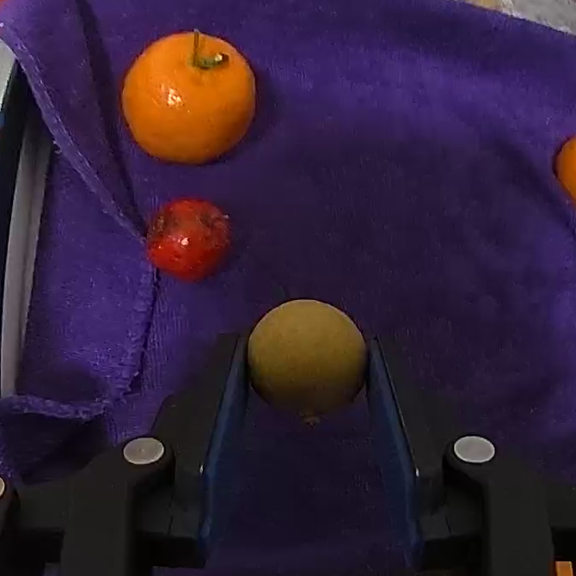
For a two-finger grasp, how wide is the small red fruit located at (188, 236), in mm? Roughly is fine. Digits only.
23
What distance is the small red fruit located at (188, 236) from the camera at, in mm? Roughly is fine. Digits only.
145
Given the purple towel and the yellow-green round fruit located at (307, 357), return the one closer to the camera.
yellow-green round fruit
